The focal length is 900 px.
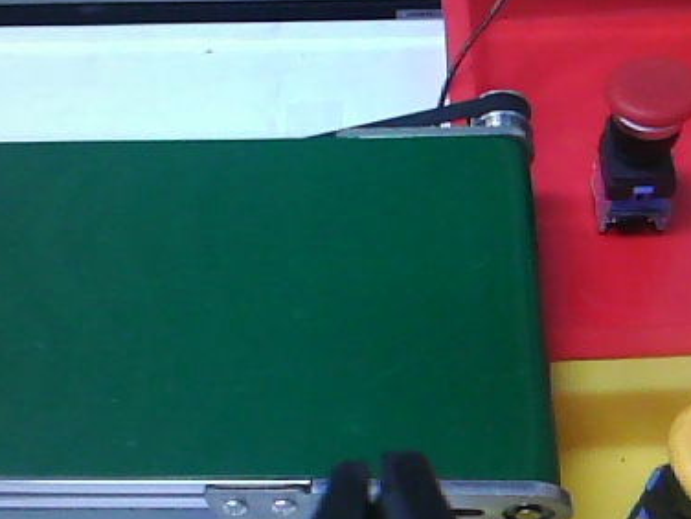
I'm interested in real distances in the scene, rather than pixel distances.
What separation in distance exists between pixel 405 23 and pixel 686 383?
10.89 inches

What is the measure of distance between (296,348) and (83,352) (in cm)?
7.4

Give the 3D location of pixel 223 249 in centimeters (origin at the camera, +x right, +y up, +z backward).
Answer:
(-4.5, 0.4, -33.8)

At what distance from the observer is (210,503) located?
289 mm

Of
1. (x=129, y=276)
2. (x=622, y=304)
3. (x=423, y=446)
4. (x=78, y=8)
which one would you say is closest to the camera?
(x=423, y=446)

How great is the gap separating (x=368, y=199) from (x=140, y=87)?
210mm

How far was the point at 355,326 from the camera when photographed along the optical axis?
0.313 m

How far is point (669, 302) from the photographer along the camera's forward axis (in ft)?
1.261

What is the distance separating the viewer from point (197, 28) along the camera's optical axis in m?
0.531

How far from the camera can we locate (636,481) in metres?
0.339

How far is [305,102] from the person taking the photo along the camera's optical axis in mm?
486

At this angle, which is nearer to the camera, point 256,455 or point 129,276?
point 256,455

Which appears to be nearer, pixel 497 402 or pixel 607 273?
pixel 497 402

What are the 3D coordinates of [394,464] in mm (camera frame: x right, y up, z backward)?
(6, -25, -110)

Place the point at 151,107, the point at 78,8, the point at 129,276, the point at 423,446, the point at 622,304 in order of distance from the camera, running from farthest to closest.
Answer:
the point at 78,8 → the point at 151,107 → the point at 622,304 → the point at 129,276 → the point at 423,446

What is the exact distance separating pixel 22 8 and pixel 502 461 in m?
0.420

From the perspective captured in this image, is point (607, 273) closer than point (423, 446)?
No

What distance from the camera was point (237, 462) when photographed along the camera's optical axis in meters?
0.286

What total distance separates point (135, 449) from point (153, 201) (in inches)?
4.13

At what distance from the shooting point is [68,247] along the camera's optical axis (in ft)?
1.128

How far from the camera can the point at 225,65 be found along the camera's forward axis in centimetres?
51.0

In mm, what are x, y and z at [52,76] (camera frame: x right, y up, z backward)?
(-163, 102, -514)

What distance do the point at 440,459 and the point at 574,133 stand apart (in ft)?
0.751
